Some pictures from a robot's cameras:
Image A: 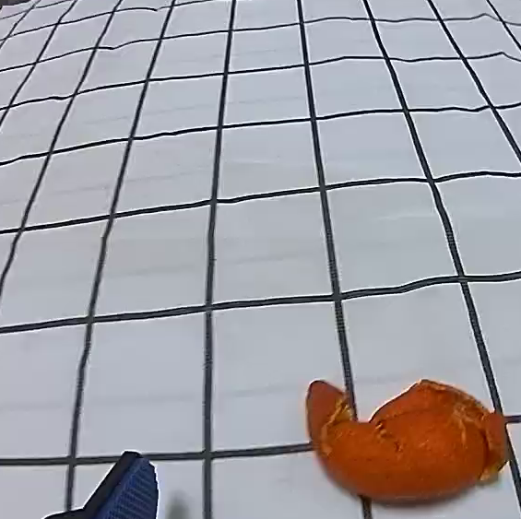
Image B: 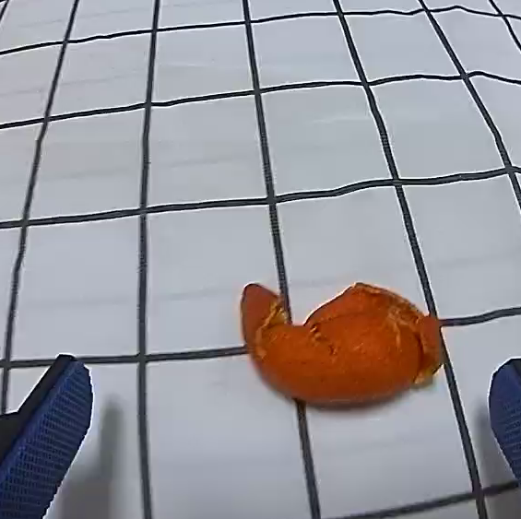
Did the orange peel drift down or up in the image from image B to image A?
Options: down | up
down
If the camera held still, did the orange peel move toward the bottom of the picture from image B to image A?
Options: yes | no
yes
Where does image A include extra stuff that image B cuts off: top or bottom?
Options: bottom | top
top
